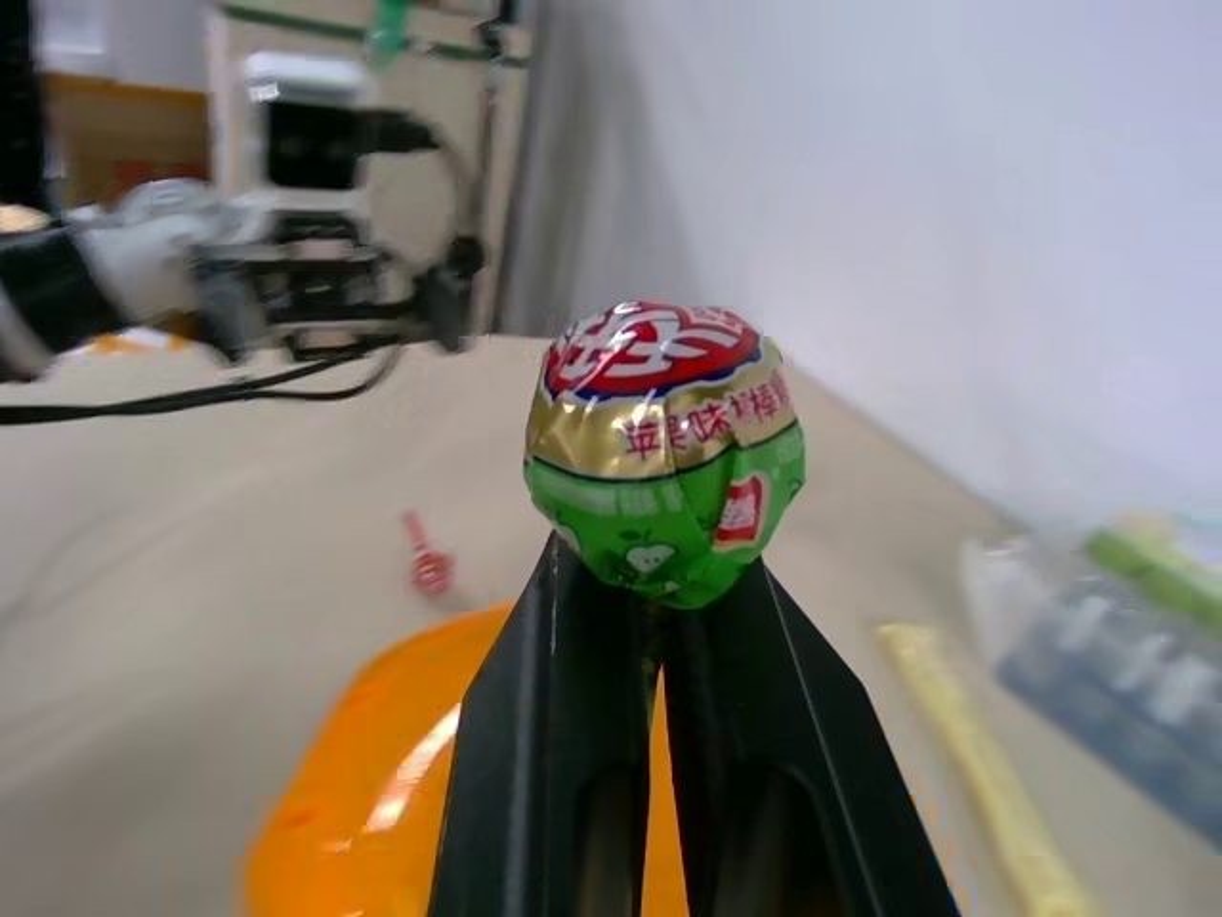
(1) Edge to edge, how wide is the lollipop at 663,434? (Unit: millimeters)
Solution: 26 millimeters
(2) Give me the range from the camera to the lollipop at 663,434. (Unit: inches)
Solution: 2.5 inches
